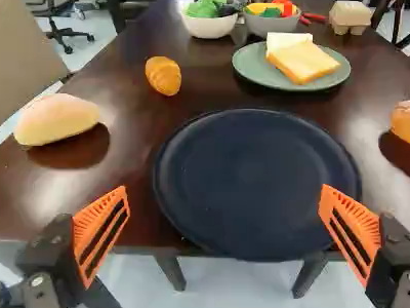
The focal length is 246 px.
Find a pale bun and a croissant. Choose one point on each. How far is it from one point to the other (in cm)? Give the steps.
Pale bun: pixel (57, 119), depth ≈ 34.4 cm
Croissant: pixel (164, 75), depth ≈ 46.6 cm
Gap across the image ≈ 15.4 cm
Depth gap = 46.6 - 34.4 = 12.2 cm
Total distance = √(gap across the image² + depth gap²) = √(15.4² + 12.2²) = 19.6 cm
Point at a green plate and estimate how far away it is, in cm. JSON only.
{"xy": [332, 79], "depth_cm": 49.6}
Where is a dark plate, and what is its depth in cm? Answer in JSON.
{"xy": [255, 181], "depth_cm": 31.0}
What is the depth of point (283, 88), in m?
0.465
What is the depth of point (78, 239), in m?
0.126
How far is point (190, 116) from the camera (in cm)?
42.1
